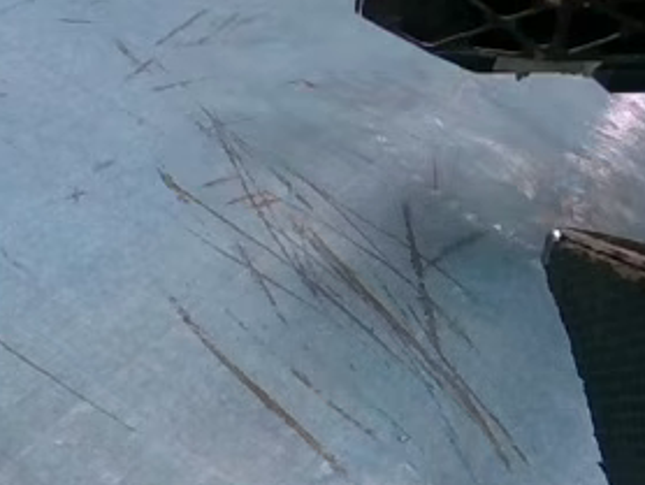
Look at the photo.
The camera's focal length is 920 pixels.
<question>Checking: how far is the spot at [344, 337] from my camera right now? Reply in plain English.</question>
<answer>It's 0.186 metres away.</answer>
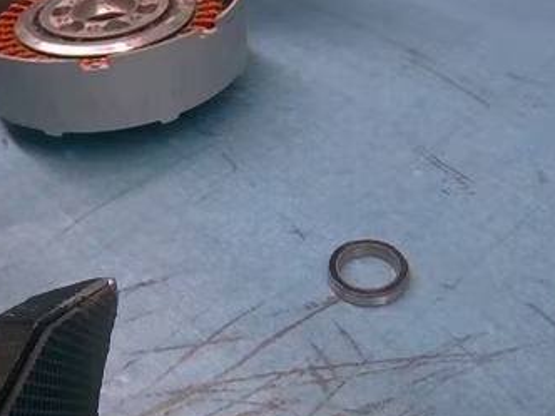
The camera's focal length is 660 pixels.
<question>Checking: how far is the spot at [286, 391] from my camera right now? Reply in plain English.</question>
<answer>It's 0.148 metres away.</answer>
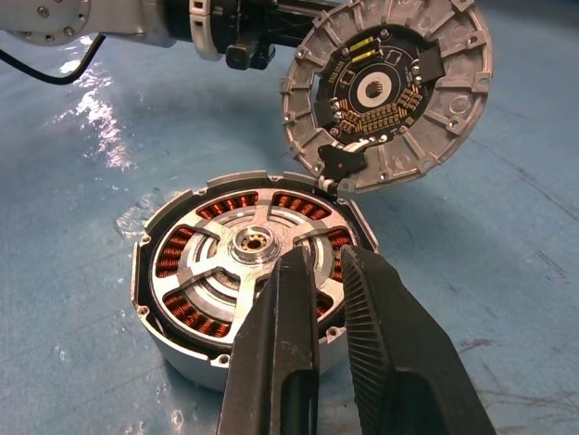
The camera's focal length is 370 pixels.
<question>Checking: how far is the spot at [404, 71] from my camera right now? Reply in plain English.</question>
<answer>It's 0.157 metres away.</answer>
